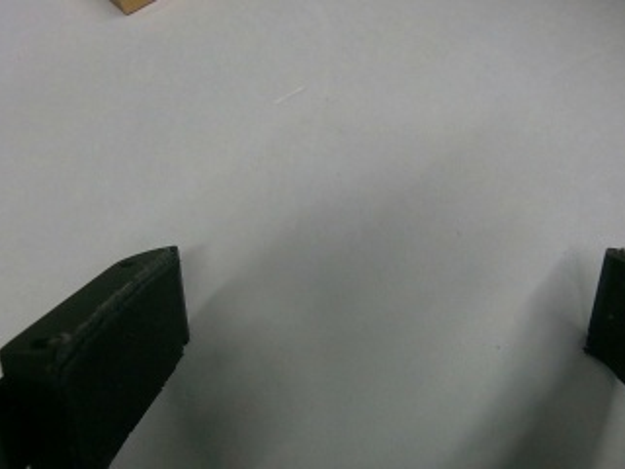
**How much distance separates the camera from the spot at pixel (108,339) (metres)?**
0.065 m

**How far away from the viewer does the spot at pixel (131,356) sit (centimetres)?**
7.1 cm

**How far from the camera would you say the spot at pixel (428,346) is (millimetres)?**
98 mm

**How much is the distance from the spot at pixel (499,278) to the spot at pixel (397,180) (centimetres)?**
3.8 cm

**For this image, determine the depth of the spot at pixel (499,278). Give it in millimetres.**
103 mm

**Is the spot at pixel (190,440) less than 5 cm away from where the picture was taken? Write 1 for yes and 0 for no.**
0

